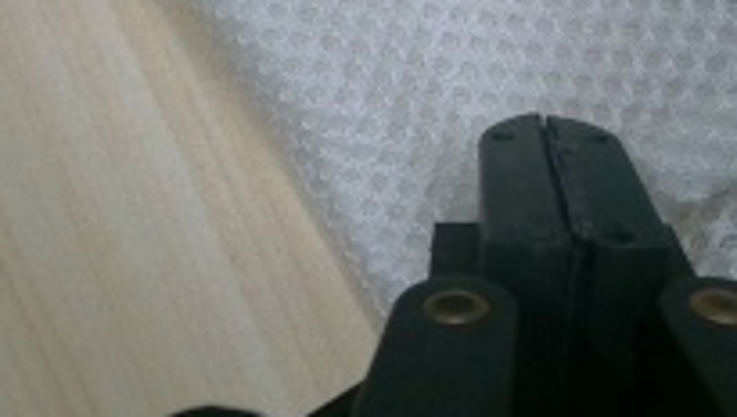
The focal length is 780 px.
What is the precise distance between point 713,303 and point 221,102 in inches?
3.37

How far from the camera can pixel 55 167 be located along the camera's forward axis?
132mm

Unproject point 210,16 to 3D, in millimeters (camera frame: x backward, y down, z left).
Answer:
(-127, -31, 25)

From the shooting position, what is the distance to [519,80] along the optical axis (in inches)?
4.21

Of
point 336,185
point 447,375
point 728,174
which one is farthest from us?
point 336,185

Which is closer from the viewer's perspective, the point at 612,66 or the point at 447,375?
the point at 447,375

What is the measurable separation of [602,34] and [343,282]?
53mm

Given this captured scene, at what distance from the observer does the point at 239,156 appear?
126mm

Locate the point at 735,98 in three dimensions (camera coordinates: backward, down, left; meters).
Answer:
(-0.095, -0.014, -0.048)

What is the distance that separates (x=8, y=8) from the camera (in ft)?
0.454

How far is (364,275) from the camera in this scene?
0.115 m

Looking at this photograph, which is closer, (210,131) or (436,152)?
(436,152)

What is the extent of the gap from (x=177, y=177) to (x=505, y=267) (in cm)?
7.1

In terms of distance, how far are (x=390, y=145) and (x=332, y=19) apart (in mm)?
24

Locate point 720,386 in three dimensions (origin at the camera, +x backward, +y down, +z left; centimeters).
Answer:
(-5.5, 1.3, -2.6)

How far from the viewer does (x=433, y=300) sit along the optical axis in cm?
6.8

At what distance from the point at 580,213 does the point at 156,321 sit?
7.6 centimetres

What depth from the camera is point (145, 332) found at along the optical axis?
12.6 cm

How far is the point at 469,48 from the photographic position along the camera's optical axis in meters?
0.116

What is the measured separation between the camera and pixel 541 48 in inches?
4.35

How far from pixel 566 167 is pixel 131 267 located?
0.075 metres

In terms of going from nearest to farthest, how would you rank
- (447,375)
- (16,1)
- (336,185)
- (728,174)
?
1. (447,375)
2. (728,174)
3. (336,185)
4. (16,1)

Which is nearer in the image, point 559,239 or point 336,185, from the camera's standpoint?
point 559,239
